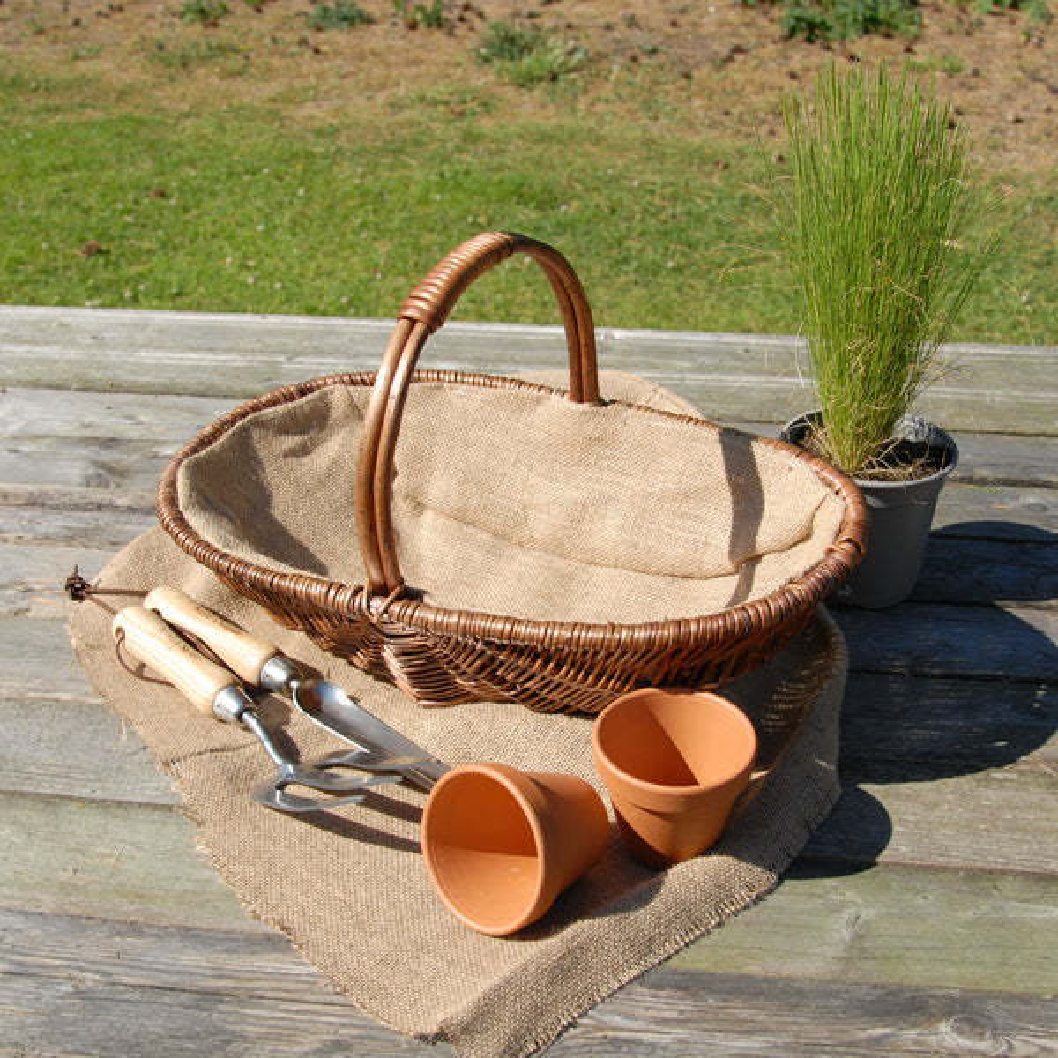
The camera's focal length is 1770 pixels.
How long is it, the woven willow basket seen at column 514, row 519? 0.505m
Tell me the distance from the viewpoint to the hand fork. 1.115m
How far does the camera sit from the woven willow basket seen at column 514, row 519? 1.359m
distance camera the garden hand tool seen at column 302, row 692 1.121m
